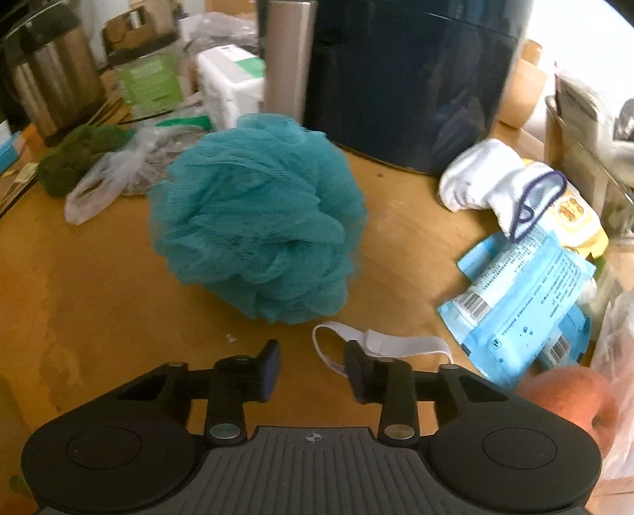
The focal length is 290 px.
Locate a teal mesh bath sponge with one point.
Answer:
(258, 222)

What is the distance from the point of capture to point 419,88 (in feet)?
0.574

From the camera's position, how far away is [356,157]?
0.862ft

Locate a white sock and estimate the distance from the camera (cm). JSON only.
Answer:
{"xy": [495, 186], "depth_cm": 17.7}

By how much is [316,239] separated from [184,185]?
6.7cm

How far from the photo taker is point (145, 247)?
215 mm

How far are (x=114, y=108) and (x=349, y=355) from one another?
0.541 m

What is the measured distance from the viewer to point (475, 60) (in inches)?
5.73

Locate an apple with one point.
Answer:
(571, 400)

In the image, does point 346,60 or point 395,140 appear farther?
point 395,140

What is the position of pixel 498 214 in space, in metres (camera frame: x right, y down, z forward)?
(0.130, -0.043, 0.175)

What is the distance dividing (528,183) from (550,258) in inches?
2.17

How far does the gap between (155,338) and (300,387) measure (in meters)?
0.102

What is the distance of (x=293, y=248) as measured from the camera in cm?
13.5

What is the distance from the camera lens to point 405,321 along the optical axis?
0.184 metres

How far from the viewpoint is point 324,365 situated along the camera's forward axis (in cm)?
17.0

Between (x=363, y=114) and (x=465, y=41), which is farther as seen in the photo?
(x=363, y=114)

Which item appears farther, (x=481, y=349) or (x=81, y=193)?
(x=81, y=193)

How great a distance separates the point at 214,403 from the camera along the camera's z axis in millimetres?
67

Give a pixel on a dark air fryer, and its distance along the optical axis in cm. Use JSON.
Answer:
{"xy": [404, 71], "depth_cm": 16.7}

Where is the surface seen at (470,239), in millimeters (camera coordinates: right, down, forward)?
(129, -29, 217)
